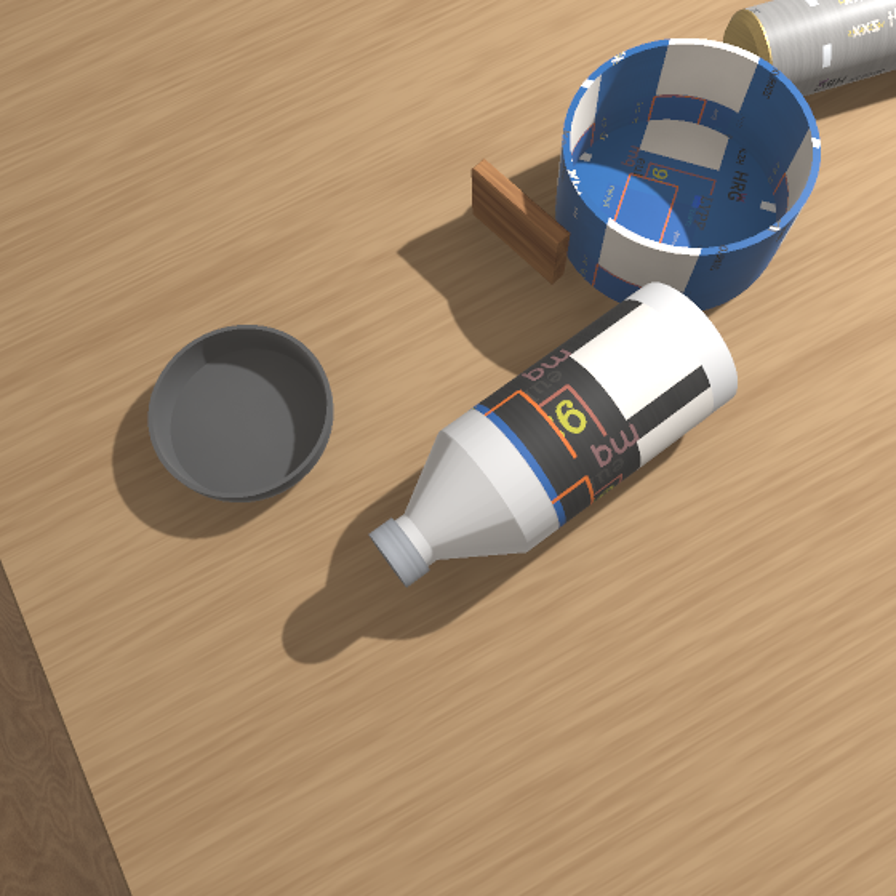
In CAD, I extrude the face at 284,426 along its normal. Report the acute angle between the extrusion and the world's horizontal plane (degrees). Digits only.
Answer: 90
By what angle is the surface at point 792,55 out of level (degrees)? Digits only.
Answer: 43
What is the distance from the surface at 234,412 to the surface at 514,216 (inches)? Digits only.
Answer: 7.0
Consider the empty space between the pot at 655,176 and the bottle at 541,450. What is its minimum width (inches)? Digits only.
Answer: 0.3
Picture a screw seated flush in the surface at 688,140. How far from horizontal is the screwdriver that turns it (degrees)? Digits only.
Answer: 90
